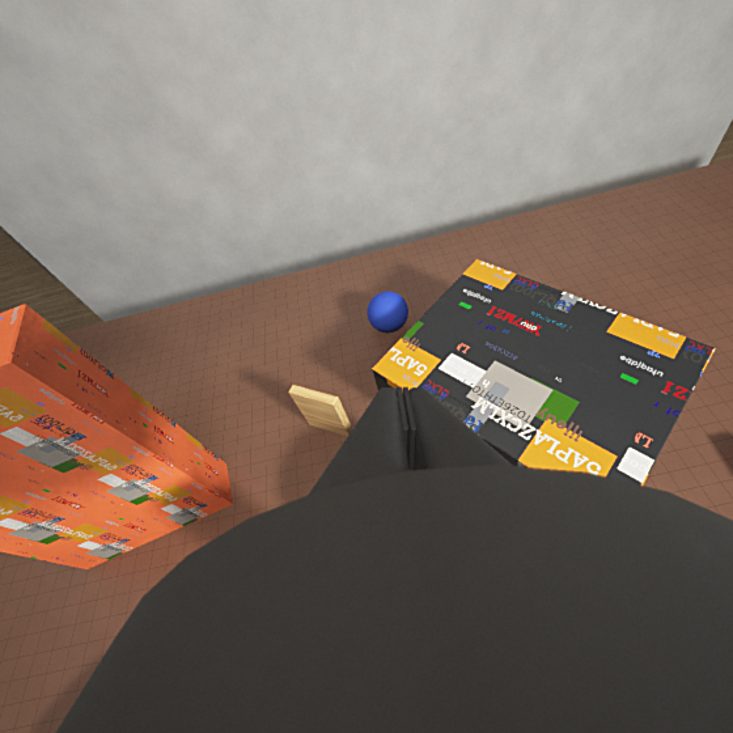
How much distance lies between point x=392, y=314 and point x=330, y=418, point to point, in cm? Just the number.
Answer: 12
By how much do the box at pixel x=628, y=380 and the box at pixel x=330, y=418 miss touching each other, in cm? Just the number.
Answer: 4
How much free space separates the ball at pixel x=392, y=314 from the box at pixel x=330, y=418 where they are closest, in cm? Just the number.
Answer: 10
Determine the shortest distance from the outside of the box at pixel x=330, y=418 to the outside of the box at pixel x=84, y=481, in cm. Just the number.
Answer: 8
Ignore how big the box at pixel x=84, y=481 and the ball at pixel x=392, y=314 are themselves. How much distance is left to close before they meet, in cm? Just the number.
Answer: 19
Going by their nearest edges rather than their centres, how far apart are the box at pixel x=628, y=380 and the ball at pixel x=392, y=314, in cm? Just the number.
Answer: 4
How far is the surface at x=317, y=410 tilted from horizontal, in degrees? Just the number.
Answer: 90
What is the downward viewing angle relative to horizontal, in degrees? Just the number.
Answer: 53
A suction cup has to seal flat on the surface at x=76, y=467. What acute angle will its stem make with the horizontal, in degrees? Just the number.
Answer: 0
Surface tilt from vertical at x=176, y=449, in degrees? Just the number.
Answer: 0
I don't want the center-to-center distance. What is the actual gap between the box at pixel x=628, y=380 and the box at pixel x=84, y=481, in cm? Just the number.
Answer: 15
